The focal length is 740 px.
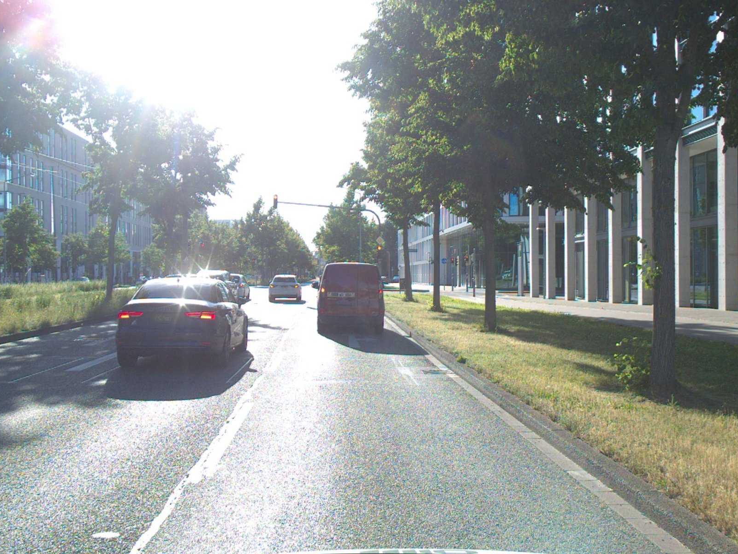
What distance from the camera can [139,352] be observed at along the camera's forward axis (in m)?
11.7

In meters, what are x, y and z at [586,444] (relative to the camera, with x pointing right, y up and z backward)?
(1.81, -1.33, -6.18)

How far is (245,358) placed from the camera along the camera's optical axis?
13.0m

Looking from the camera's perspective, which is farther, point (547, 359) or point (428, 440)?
point (547, 359)

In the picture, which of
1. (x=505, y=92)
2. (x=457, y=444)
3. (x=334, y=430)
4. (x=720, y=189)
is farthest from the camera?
(x=720, y=189)

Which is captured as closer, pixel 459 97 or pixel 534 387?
pixel 534 387

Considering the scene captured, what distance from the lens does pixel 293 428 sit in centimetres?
712

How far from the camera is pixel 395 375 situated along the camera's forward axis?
433 inches

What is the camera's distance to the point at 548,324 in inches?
792

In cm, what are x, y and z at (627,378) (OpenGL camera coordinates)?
(353, -133, -1015)

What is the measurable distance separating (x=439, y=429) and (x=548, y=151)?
11.2 m

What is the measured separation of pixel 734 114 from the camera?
32.0 feet

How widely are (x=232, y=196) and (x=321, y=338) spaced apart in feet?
75.5

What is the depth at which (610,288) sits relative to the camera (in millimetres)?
39334

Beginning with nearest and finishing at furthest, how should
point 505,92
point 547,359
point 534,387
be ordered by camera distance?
point 534,387, point 547,359, point 505,92

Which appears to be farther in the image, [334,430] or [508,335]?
[508,335]

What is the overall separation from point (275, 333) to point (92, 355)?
546 centimetres

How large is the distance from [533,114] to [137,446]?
40.6 feet

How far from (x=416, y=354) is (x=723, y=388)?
587 centimetres

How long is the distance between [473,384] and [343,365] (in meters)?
2.34

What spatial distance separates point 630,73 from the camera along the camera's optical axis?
9238 millimetres

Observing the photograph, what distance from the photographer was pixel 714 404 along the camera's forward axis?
27.2ft

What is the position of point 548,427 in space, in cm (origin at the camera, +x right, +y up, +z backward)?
(174, -138, -718)
